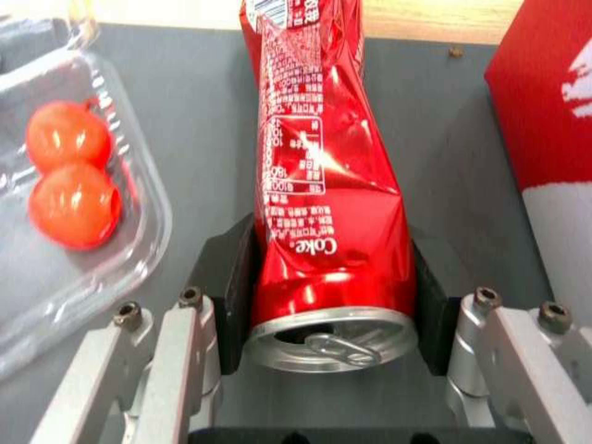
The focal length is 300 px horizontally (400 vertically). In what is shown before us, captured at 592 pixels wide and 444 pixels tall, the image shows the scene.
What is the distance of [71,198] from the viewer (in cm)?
11.5

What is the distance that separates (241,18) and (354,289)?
0.120m

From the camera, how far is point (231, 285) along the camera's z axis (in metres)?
0.082

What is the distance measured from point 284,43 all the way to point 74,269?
114mm

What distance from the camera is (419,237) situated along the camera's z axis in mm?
102

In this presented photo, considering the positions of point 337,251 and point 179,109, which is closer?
point 337,251

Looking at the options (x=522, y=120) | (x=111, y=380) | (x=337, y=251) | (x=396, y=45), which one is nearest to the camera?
(x=111, y=380)

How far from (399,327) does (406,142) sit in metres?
0.100

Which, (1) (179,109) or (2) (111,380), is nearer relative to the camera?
(2) (111,380)

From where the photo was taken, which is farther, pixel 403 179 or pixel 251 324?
pixel 403 179

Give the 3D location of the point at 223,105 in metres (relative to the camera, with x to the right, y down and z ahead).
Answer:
(-0.042, -0.051, 0.172)

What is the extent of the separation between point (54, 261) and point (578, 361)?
18.1 centimetres

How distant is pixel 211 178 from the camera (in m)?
0.152

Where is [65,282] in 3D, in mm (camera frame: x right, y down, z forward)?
(-99, 19, 127)

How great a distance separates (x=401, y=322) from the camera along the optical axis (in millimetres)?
85

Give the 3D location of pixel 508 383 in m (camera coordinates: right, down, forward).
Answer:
(0.046, 0.026, 0.064)

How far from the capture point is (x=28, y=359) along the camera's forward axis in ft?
0.380

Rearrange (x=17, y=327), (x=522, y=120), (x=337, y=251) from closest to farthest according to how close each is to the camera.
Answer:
1. (x=337, y=251)
2. (x=17, y=327)
3. (x=522, y=120)

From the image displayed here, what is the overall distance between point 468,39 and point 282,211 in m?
0.192

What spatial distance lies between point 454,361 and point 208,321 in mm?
67

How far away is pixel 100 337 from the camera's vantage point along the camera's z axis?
6.6 cm

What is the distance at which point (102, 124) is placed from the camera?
13.5 centimetres

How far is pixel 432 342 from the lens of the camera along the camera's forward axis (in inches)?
3.35
